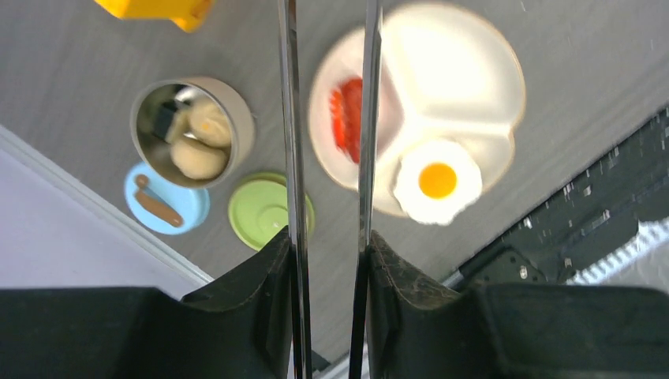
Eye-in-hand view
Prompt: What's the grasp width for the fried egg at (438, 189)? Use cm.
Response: I'd put it at 9.0cm.

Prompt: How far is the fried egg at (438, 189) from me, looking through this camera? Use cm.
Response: I'd estimate 36.3cm.

